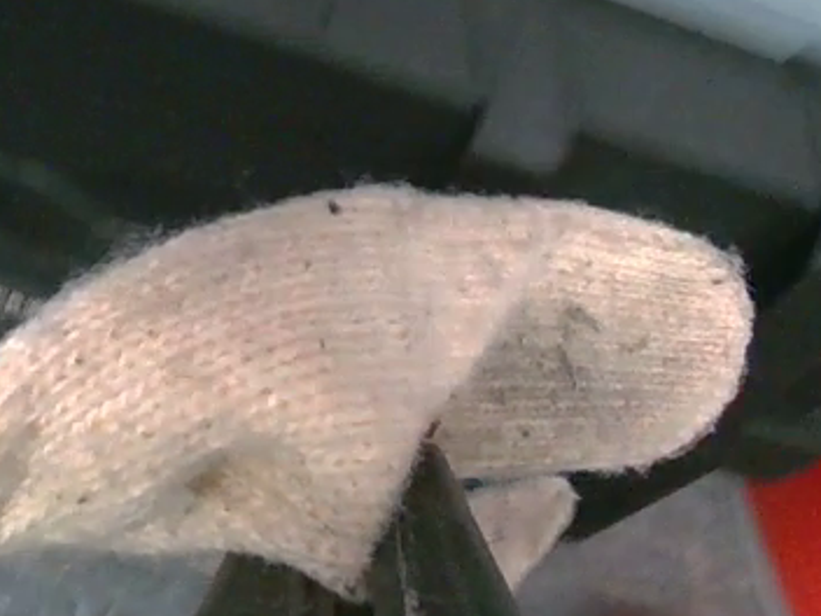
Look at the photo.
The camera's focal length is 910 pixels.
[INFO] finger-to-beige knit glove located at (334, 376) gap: 2.2 cm
